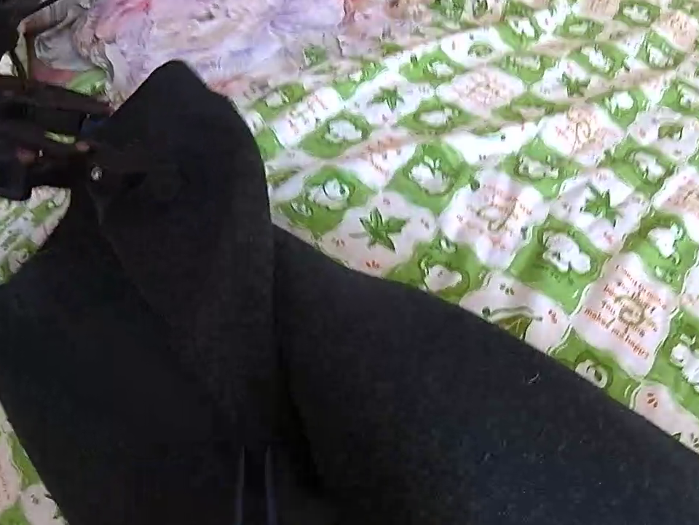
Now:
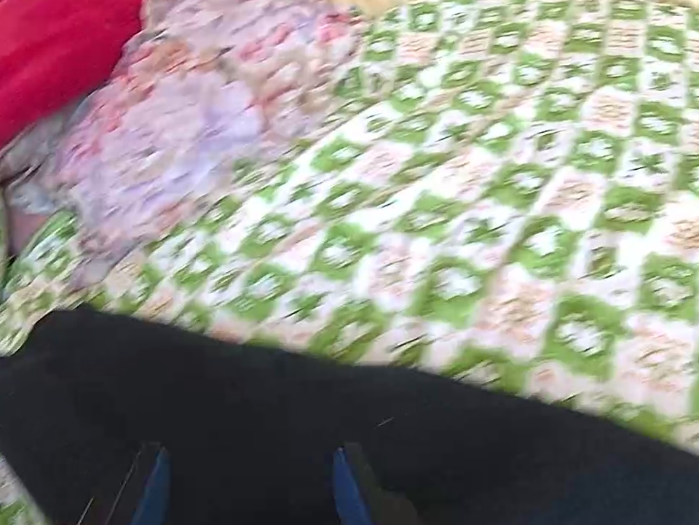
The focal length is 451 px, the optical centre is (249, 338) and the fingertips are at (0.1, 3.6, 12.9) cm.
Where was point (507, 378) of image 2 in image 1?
[614, 391]
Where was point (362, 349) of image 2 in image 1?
[449, 301]
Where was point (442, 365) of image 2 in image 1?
[548, 351]
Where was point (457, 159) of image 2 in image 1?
[575, 114]
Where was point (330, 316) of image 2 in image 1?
[411, 250]
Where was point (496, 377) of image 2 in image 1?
[604, 385]
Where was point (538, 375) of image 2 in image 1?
[645, 397]
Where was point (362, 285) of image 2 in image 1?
[454, 223]
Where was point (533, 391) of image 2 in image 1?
[638, 413]
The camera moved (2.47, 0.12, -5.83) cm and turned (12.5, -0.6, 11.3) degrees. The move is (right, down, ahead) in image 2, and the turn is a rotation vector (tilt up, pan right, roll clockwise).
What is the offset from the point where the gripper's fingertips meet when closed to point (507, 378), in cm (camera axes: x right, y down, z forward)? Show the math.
In image 1: (614, 391)
Lens distortion: too large to triangulate
Estimated depth ≈ 18.1 cm
Right of the camera ≈ 11.8 cm
Down from the camera ≈ 1.8 cm
From the fingertips = (right, down, depth) − fingertips = (11.8, 1.8, 18.1) − (0.1, 3.6, 12.9) = (11.7, -1.8, 5.2) cm
Between the fingers? no
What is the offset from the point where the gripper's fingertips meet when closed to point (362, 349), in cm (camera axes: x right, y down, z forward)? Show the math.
In image 1: (449, 301)
Lens distortion: too large to triangulate
Estimated depth ≈ 23.3 cm
Right of the camera ≈ 6.0 cm
Down from the camera ≈ 0.6 cm
From the fingertips = (right, down, depth) − fingertips = (6.0, 0.6, 23.3) − (0.1, 3.6, 12.9) = (5.9, -3.0, 10.4) cm
Between the fingers? no
